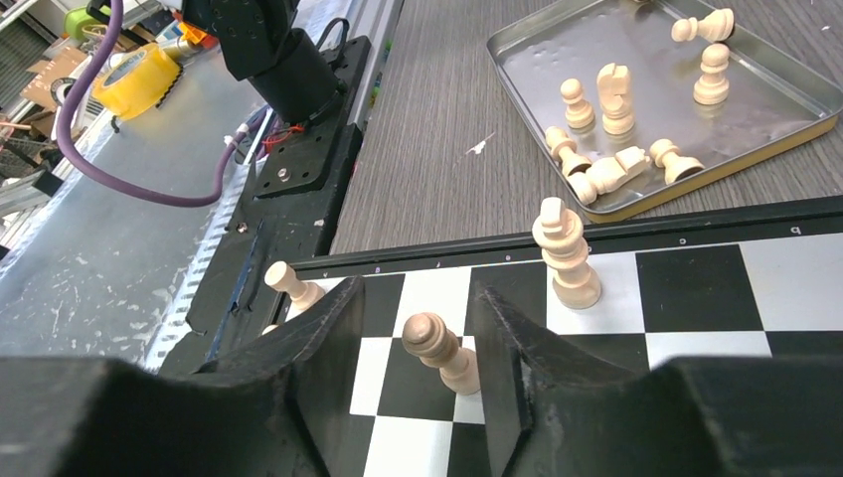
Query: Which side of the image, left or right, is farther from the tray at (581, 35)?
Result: Left.
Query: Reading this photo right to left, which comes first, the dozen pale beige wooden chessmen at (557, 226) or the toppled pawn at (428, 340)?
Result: The dozen pale beige wooden chessmen.
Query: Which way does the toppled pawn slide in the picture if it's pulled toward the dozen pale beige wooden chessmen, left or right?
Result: Right.
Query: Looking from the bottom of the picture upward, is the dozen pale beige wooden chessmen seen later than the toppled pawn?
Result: Yes.
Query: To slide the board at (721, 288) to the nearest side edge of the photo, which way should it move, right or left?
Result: Right.
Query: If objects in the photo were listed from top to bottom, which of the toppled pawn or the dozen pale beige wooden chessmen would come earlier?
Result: The dozen pale beige wooden chessmen.
